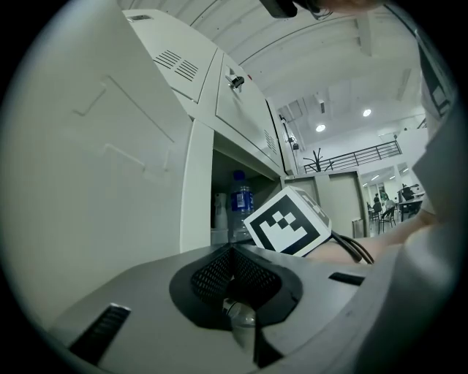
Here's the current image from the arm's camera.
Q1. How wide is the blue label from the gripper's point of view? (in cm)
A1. About 5.5 centimeters, judging by the image.

